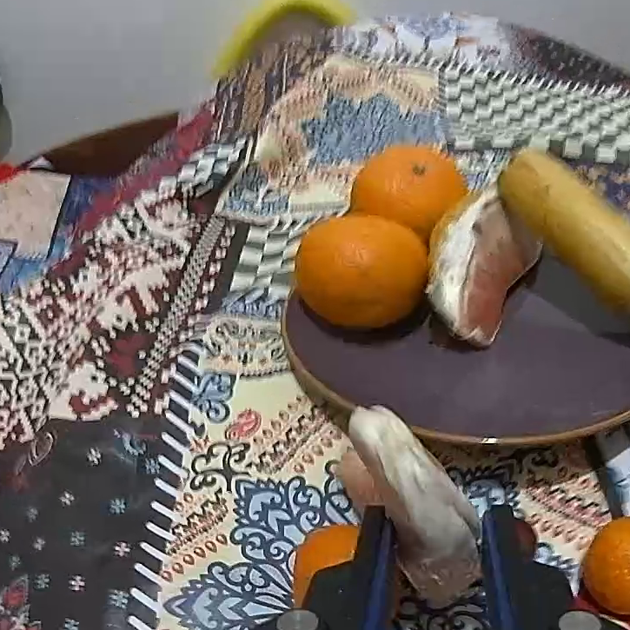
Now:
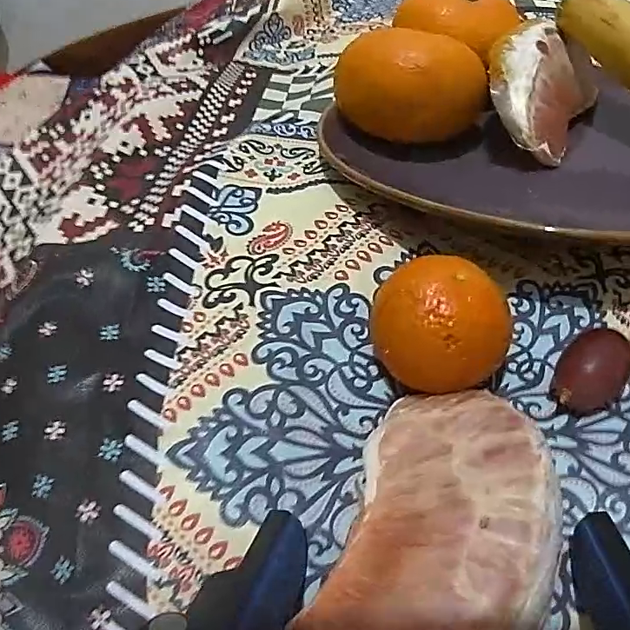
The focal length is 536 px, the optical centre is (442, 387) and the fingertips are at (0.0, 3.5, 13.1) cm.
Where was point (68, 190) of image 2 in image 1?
[72, 362]
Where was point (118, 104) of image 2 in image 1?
[112, 269]
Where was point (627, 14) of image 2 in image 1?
[560, 183]
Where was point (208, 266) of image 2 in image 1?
[193, 451]
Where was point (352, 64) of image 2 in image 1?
[307, 257]
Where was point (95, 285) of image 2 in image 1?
[103, 464]
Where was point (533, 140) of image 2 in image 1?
[466, 327]
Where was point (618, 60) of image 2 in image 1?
[548, 232]
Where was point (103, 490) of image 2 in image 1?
out of view
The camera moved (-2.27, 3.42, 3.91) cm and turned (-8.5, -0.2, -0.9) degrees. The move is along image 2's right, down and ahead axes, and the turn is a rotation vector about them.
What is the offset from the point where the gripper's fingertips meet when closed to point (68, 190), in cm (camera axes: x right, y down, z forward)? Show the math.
Match in image 1: (72, 362)
Lens distortion: too large to triangulate
Estimated depth ≈ 16.5 cm
Right of the camera ≈ -15.0 cm
Down from the camera ≈ -7.9 cm
Offset = (right, down, depth) - fingertips = (-15.0, -7.9, 16.5) - (0.0, 3.5, 13.1) = (-15.0, -11.4, 3.4) cm
Would closing now pinch that exact spot? no
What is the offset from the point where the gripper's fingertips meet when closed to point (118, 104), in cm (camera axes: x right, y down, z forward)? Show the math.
Match in image 1: (112, 269)
Lens distortion: too large to triangulate
Estimated depth ≈ 20.6 cm
Right of the camera ≈ -16.4 cm
Down from the camera ≈ -14.3 cm
Offset = (right, down, depth) - fingertips = (-16.4, -14.3, 20.6) - (0.0, 3.5, 13.1) = (-16.4, -17.8, 7.5) cm
Would closing now pinch that exact spot? no
